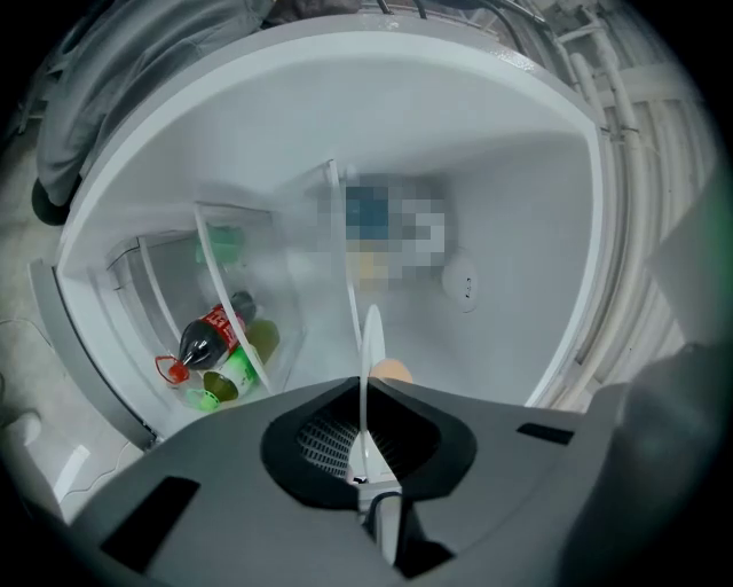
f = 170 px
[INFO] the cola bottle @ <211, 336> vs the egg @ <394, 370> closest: the egg
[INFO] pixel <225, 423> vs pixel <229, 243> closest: pixel <225, 423>
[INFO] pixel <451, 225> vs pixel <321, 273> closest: pixel <451, 225>
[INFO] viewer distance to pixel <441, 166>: 0.224 m
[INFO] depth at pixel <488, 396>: 0.250 m
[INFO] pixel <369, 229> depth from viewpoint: 0.260 m
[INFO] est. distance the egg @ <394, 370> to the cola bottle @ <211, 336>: 0.345 m
